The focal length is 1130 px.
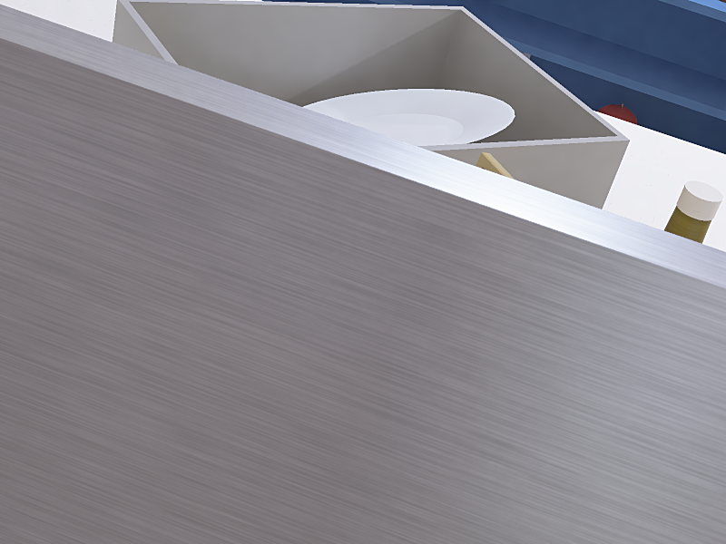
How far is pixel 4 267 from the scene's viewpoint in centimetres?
35.0

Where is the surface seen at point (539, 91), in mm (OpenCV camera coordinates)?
(180, -185, 1149)

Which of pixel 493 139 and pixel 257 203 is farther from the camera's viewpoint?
pixel 493 139

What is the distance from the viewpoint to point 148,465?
1.230 ft

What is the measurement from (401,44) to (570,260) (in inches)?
38.39

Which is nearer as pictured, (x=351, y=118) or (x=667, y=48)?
(x=351, y=118)

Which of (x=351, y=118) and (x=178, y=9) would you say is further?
(x=351, y=118)

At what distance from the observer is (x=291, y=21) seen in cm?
115.3

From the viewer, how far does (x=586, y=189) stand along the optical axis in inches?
42.14

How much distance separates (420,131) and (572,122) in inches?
5.90

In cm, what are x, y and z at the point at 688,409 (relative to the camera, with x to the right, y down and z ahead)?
(8.9, 3.8, 30.8)

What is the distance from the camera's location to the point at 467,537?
352 millimetres

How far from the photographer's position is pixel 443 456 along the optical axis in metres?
0.339

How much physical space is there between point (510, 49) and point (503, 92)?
0.047m

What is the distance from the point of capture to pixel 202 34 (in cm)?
111.3

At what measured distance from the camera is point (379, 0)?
1925 mm

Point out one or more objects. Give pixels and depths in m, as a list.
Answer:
- plate (421, 114): 1.168 m

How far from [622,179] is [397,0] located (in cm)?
68.9
